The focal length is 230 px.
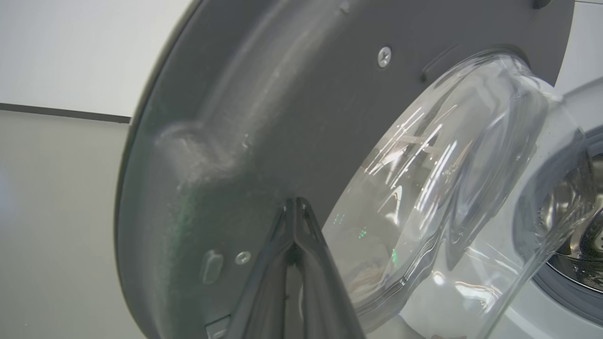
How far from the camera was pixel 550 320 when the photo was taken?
36.9cm
